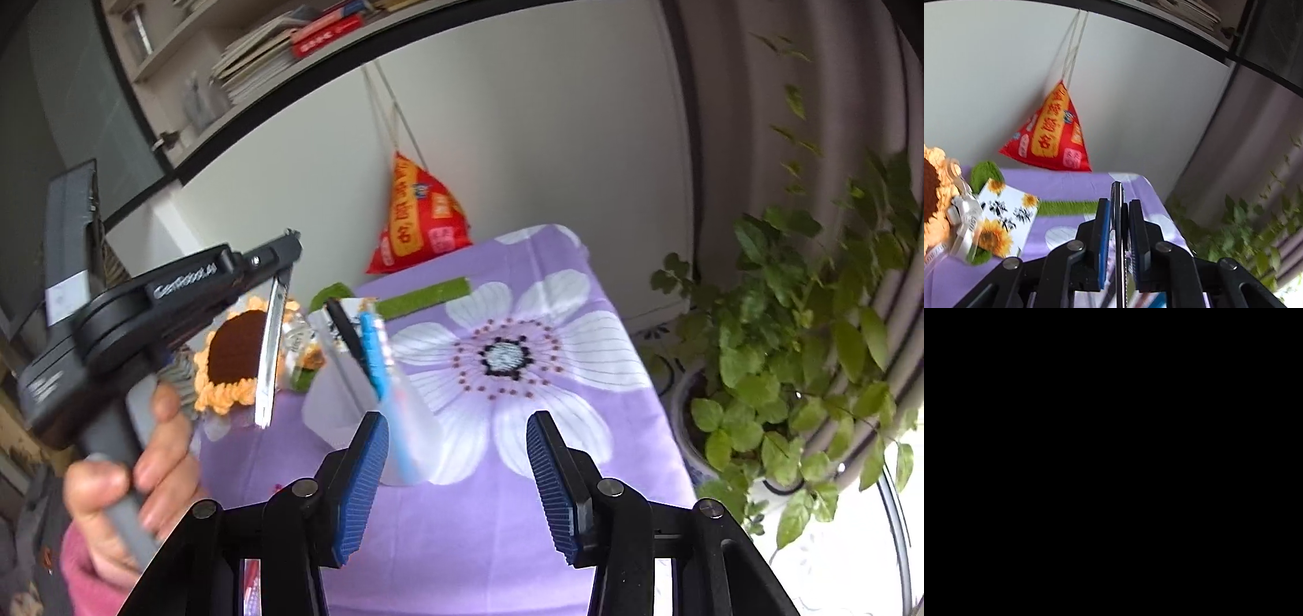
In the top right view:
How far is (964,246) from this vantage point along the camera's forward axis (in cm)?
17.9

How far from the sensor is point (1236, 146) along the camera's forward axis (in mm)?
682

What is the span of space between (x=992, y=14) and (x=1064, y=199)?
432 millimetres

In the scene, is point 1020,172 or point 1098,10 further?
point 1098,10

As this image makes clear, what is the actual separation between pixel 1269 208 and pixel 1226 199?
0.179m

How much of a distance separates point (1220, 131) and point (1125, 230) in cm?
78.2

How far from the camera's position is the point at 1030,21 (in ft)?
1.237

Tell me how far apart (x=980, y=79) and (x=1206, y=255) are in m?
0.710

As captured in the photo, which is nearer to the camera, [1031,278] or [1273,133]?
[1031,278]

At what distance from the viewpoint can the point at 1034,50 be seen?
1.388 feet

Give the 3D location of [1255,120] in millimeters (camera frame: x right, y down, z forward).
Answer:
(496, -116, 606)

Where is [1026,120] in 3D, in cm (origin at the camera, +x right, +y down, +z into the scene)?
(-23.2, -9.0, 51.7)

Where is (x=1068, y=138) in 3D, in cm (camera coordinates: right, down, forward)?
(-9.3, -3.2, 43.1)

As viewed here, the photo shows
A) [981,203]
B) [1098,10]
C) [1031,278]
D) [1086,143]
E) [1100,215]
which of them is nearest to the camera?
[1031,278]

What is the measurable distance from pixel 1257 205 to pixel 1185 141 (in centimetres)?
37.6

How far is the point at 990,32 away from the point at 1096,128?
0.395 m

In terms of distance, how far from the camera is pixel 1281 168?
502 mm

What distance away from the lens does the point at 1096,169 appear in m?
0.698

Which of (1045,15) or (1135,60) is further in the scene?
(1135,60)

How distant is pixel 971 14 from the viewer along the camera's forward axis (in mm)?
310

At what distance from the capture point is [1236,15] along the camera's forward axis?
53.4 centimetres

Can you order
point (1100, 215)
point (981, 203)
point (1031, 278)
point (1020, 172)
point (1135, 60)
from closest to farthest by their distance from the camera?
point (1031, 278) < point (1100, 215) < point (981, 203) < point (1020, 172) < point (1135, 60)

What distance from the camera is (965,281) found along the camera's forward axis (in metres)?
0.172
